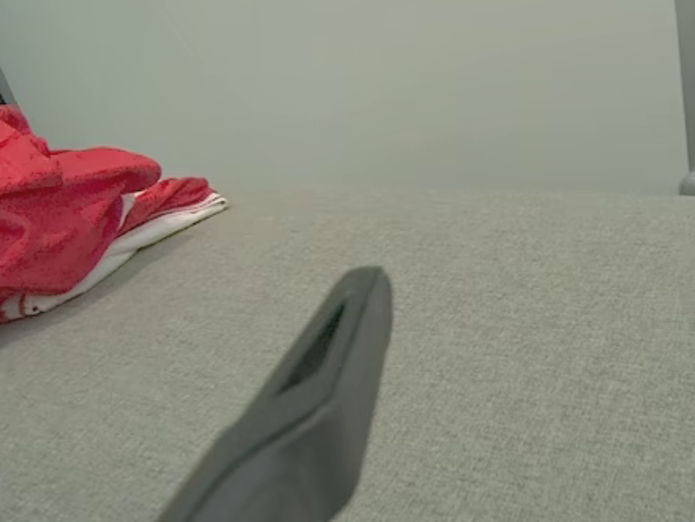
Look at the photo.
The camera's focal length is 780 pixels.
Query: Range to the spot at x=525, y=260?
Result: 40.0 centimeters.
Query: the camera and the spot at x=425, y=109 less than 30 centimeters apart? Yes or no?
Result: No.
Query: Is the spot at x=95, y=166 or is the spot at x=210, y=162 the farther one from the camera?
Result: The spot at x=210, y=162.
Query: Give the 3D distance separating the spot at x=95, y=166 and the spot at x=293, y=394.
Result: 45.0 centimeters.
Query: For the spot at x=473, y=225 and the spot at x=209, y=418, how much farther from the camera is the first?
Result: 9.7 centimeters.
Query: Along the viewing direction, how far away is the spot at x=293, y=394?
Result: 8.8 centimeters.
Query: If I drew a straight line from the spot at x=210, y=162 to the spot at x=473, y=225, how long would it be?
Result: 68.4 centimeters.
